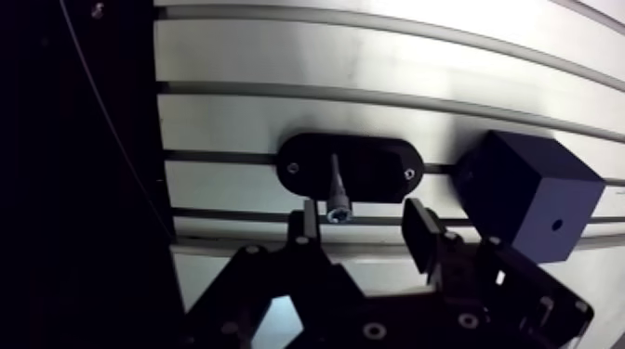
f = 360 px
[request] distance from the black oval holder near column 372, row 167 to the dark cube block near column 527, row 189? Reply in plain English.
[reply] A string stretched from the black oval holder near column 372, row 167 to the dark cube block near column 527, row 189 would measure 10.6 centimetres.
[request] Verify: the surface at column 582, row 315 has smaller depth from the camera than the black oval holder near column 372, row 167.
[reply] Yes.
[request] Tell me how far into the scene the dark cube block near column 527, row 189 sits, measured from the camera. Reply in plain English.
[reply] The estimated depth of the dark cube block near column 527, row 189 from the camera is 19.2 centimetres.
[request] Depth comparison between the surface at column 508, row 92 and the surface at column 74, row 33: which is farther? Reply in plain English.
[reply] As for the surface at column 508, row 92 and the surface at column 74, row 33, the farther away is the surface at column 508, row 92.
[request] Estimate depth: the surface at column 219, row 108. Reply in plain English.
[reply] Measured from the camera, the surface at column 219, row 108 is 22.7 centimetres away.
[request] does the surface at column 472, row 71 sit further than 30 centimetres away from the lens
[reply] No.
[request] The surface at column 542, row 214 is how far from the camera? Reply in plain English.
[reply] The distance between the lens and the surface at column 542, row 214 is 19.4 centimetres.
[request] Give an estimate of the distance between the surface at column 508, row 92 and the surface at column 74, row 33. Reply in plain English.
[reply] Taking depth into account, the surface at column 508, row 92 and the surface at column 74, row 33 are 30.2 centimetres apart.
